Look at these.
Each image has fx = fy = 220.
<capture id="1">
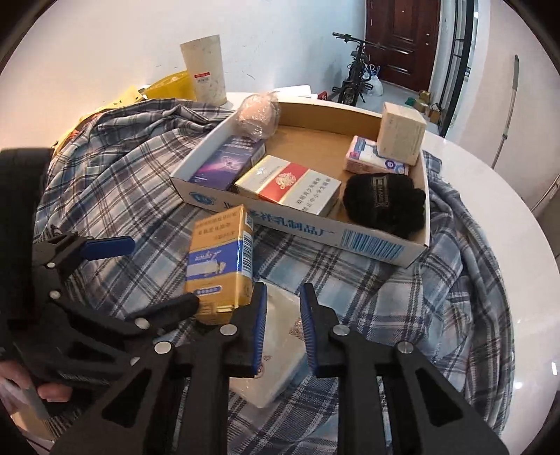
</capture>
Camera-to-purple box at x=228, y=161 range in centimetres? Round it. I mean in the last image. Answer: 22
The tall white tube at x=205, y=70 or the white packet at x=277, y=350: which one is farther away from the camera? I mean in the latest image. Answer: tall white tube
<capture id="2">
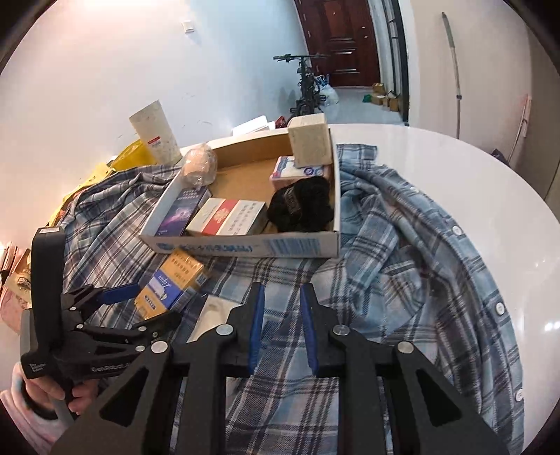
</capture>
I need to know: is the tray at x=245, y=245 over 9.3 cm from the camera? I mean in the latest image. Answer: yes
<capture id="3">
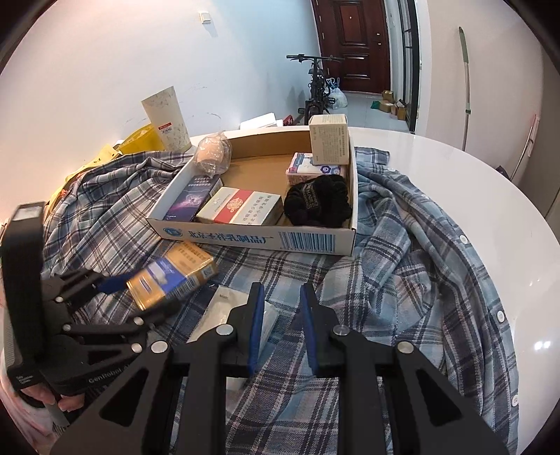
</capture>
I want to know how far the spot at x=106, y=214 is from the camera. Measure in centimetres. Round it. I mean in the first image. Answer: 23
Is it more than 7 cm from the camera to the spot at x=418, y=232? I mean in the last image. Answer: yes
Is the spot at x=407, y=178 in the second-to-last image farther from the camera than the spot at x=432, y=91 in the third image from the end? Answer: no
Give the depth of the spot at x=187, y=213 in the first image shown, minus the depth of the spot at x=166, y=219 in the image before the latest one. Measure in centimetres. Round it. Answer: -6
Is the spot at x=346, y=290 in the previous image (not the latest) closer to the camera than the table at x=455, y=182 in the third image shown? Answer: yes
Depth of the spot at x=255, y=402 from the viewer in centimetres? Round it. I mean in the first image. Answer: 10
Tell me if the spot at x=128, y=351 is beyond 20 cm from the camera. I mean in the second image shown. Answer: no
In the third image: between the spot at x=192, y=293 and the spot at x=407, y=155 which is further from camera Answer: spot at x=407, y=155
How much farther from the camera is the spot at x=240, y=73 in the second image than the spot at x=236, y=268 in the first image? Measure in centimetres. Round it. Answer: 117
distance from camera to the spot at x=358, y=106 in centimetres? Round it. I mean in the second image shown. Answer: 235
